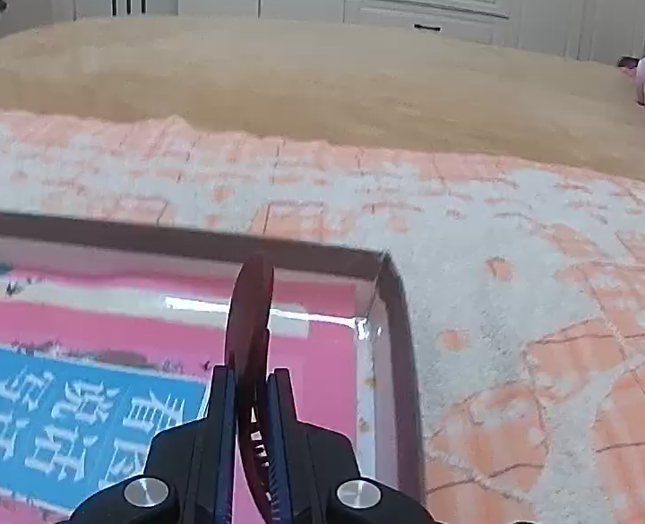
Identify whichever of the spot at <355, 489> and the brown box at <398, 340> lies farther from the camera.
the brown box at <398, 340>
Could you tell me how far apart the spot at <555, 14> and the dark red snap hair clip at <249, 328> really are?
273.8 cm
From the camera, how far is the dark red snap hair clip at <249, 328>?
12.3 cm
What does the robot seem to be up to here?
Moving a small item into or out of a box
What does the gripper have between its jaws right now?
A dark red, clip-like object
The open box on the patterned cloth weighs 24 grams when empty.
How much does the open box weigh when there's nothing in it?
24 grams
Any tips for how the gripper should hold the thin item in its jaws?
Grip it gently but firmly so it doesn't slip or bend
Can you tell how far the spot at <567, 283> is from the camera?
34.4 cm
